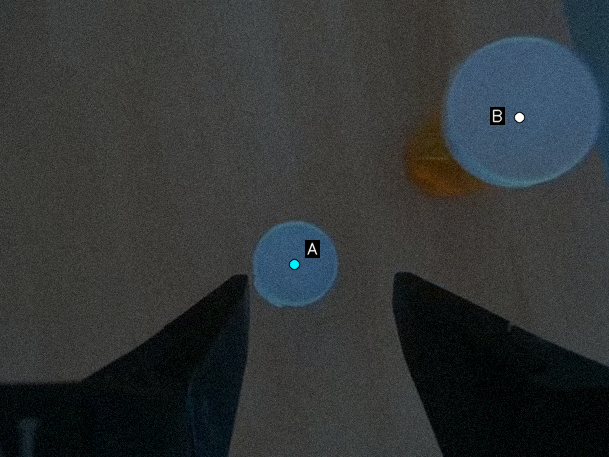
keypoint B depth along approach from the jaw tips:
1 inch.
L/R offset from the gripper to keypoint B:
2 inches to the right.
